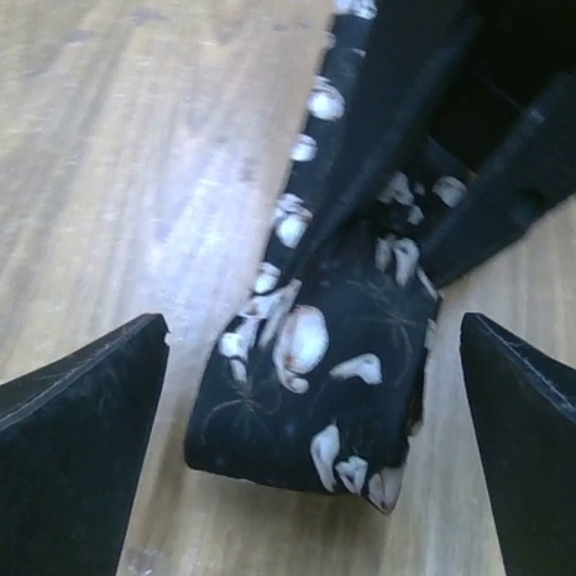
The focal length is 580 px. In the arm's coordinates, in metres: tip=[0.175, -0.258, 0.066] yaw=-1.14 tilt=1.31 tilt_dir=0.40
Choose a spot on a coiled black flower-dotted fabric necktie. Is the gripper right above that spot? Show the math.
Coiled black flower-dotted fabric necktie: at (308, 404)
Where the gripper would land: (296, 373)
Error right in the picture: about 0.000 m
Error up in the picture: about -0.019 m
Picture right, in the arm's axes = (cos(yaw), sin(yaw)) = (cos(-1.14), sin(-1.14)) = (0.418, -0.909)
Picture up, in the arm's axes = (-sin(yaw), cos(yaw)) = (0.909, 0.418)
Move = error right * picture right + error up * picture up = 0.000 * (0.418, -0.909) + (-0.019) * (0.909, 0.418) = (-0.017, -0.008) m
Goal = tip + move = (0.175, -0.258) + (-0.017, -0.008) = (0.158, -0.266) m
Length of the move = sqrt((-0.017)^2 + (-0.008)^2) = 0.019 m
Lined up (within 0.02 m)? 0.019 < 0.02, so yes
